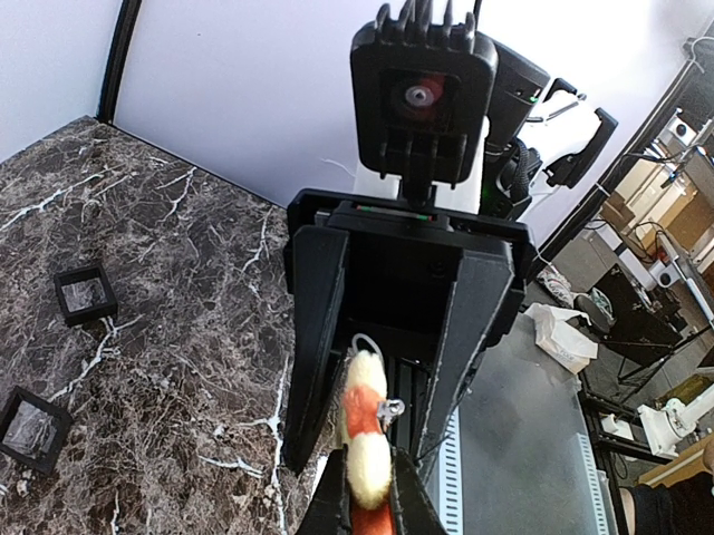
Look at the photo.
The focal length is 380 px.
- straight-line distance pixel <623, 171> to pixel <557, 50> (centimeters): 28
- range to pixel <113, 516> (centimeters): 25
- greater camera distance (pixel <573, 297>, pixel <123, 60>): pixel <573, 297>
